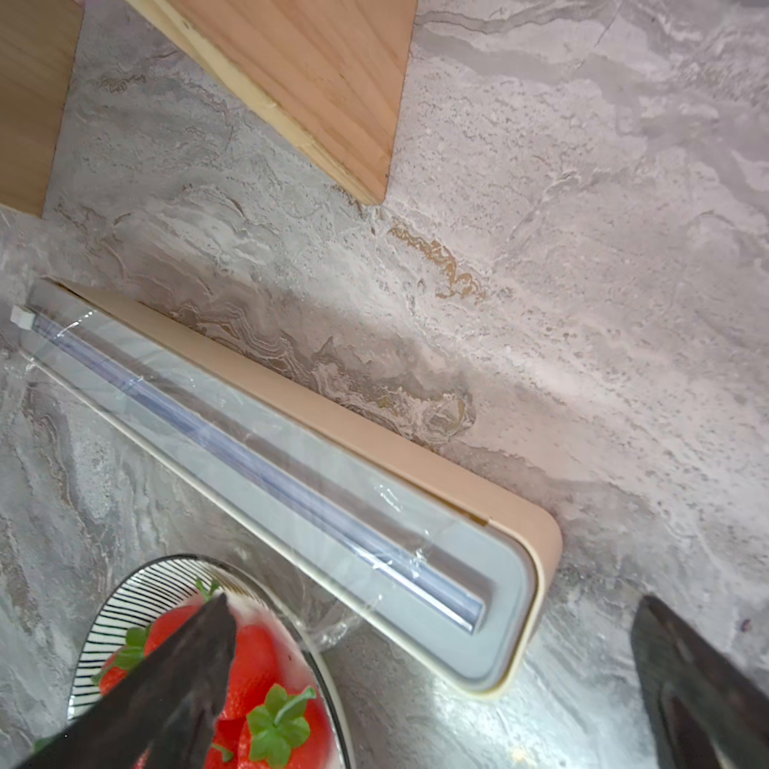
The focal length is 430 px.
(1) how far left or right do the fingers have to go to be in line with the plate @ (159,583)
Measure in mm.
Solution: left: 156 mm
(2) how far left or right do the fingers have to go to be in line with the plastic wrap @ (398,559)
Measure in mm.
Solution: left: 11 mm
(3) Looking down the gripper's axis, how far ahead of the tips is the plastic wrap @ (398,559)? Measure in mm.
Solution: 50 mm
(4) Along the gripper's forward direction, how far do the fingertips have left to the plate? Measure in mm.
Solution: 109 mm
